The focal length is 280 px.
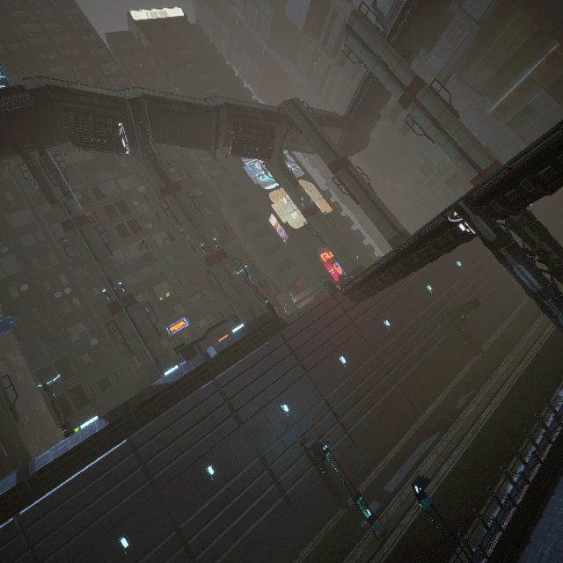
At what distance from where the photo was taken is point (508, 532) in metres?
10.8

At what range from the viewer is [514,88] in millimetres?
27344

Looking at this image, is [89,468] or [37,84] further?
[37,84]

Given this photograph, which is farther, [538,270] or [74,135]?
[74,135]

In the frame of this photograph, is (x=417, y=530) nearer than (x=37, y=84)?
Yes

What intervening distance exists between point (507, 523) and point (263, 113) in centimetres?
3311

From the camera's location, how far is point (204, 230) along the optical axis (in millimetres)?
28719

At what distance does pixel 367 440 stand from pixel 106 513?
17.4 metres

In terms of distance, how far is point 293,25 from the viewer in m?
57.7

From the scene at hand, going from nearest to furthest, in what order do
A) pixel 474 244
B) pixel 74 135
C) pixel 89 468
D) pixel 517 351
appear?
pixel 89 468 < pixel 517 351 < pixel 74 135 < pixel 474 244

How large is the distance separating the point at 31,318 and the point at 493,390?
39.7 m

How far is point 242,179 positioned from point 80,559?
40.2 metres

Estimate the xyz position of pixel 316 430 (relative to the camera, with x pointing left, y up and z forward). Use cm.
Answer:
(-252, -1080, 2039)

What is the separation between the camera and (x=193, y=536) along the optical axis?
16.8 metres

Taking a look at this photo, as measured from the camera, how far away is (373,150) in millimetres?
54375

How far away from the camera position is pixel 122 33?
157 feet

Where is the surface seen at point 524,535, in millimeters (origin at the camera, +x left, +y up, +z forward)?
(-9457, -9868, 10945)

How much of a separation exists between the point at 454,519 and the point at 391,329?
13896 millimetres

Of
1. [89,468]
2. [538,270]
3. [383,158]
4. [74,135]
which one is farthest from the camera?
[383,158]

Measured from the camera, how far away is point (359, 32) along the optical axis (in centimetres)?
2372

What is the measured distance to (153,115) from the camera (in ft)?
86.7

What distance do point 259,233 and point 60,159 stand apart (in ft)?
86.0

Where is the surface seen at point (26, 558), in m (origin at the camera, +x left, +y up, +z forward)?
(13.22, -14.36, 14.61)
